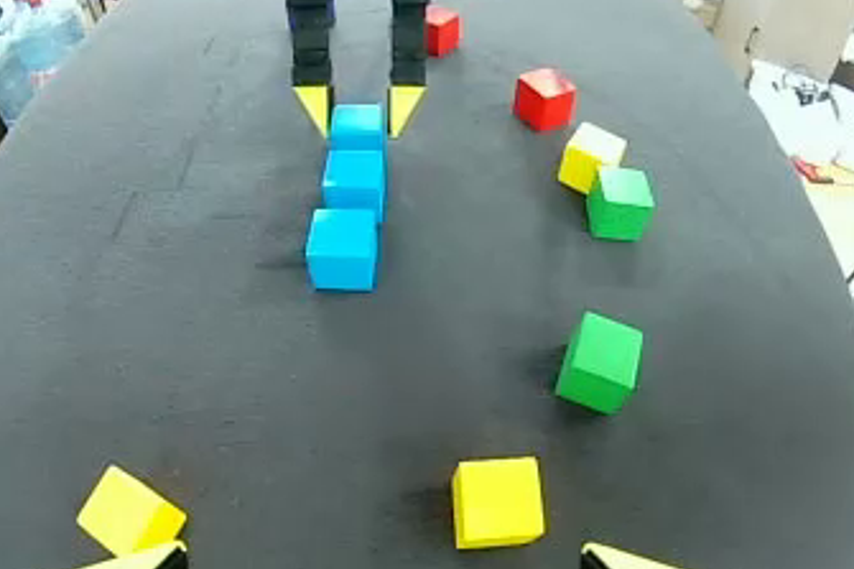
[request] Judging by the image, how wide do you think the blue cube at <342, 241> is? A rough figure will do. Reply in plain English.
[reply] Around 0.03 meters across.
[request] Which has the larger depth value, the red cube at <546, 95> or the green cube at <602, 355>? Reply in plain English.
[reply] Looks like the red cube.
